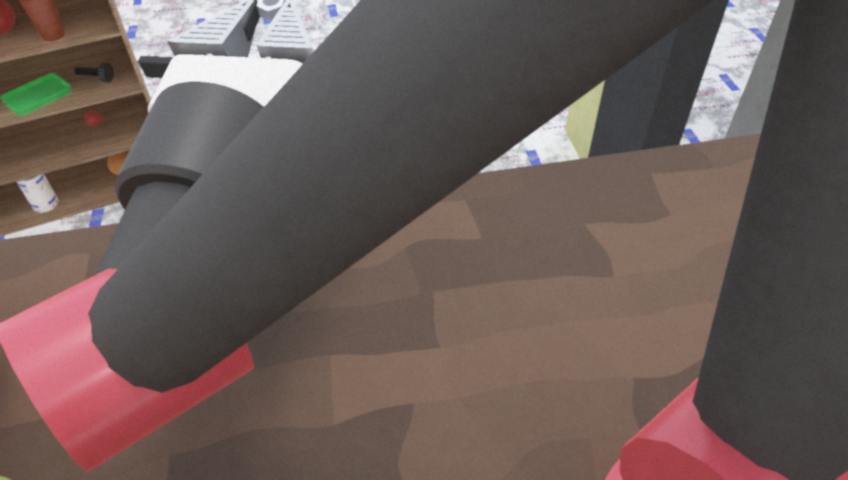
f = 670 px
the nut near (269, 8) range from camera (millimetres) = 405
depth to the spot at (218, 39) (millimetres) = 376
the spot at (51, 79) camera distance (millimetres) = 1711
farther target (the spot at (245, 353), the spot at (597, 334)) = spot at (597, 334)
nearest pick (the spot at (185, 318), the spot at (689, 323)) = spot at (185, 318)
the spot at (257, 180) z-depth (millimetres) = 184
